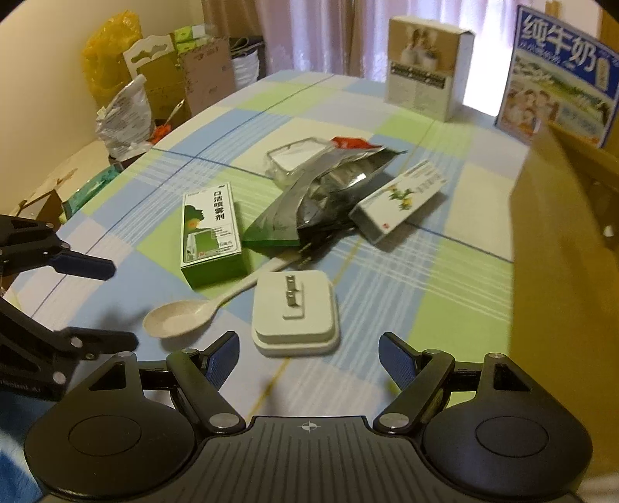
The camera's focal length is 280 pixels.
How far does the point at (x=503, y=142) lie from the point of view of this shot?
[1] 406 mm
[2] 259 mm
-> [1] 406 mm
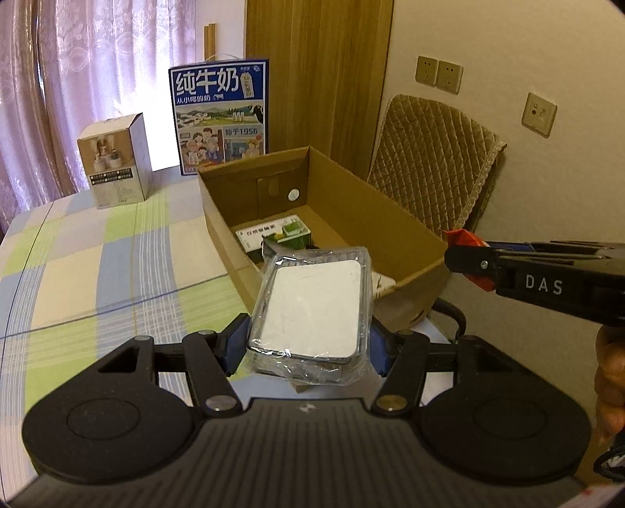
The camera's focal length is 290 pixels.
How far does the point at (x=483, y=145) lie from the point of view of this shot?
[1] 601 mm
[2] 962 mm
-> [1] 601 mm
